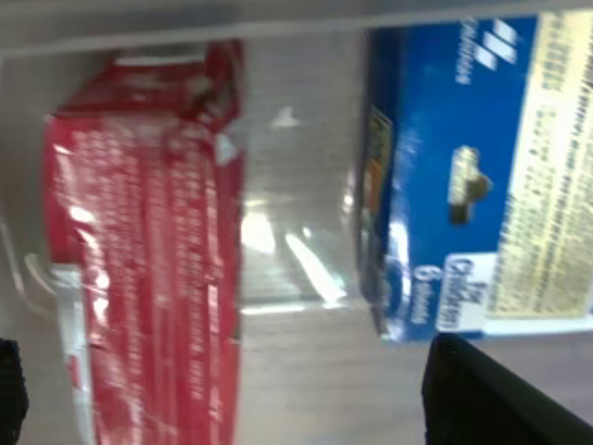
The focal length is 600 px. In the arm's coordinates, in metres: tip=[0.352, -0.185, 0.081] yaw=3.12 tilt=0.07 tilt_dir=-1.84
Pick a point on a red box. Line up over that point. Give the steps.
Red box: at (116, 203)
Where the gripper would land: (201, 152)
Offset right in the picture ~ -0.016 m
Offset up in the picture ~ 0.015 m, ignoring height (the point only appears below the landing spot because of the viewpoint)
Picture right, in the arm's axes = (cos(yaw), sin(yaw)) = (cos(3.12), sin(3.12)) = (-1.000, 0.022)
Picture up, in the arm's axes = (-sin(yaw), cos(yaw)) = (-0.022, -1.000)
Move = offset right * picture right + offset up * picture up = -0.016 * (-1.000, 0.022) + 0.015 * (-0.022, -1.000) = (0.016, -0.015) m
New position = tip + move = (0.352, -0.185) + (0.016, -0.015) = (0.368, -0.200) m
Distance to move = sqrt(0.016**2 + (-0.015)**2) = 0.022 m
Lined up already (within 0.02 m)? 0.022 >= 0.02, so no
